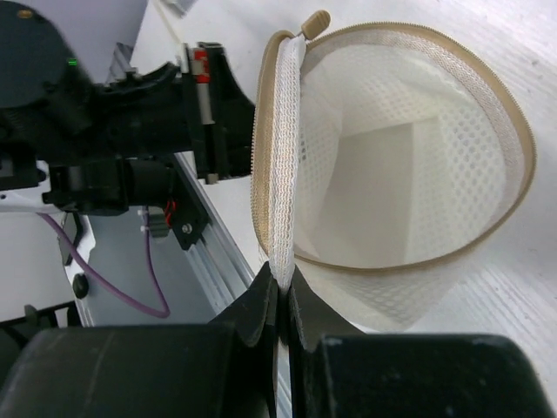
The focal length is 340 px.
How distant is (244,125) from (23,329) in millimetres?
1792

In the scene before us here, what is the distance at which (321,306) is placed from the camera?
90 mm

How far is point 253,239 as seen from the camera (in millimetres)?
382

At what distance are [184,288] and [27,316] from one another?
4.988 feet

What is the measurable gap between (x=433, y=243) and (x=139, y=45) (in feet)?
1.762

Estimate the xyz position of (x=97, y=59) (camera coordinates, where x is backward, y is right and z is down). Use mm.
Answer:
(-594, -331, -272)

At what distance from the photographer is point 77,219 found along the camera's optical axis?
0.724 metres

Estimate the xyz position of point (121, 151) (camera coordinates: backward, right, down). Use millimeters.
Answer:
(-241, -116, -45)

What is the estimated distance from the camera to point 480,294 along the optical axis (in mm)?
227

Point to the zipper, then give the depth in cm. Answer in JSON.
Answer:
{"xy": [513, 131], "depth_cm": 20.3}

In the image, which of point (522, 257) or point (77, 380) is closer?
point (77, 380)

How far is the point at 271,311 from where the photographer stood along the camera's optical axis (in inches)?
3.51

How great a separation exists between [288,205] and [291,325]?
41 mm

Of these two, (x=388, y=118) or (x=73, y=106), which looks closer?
(x=73, y=106)

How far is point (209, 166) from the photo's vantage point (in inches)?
9.98

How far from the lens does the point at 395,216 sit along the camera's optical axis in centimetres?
24.9

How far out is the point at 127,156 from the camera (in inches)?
9.81
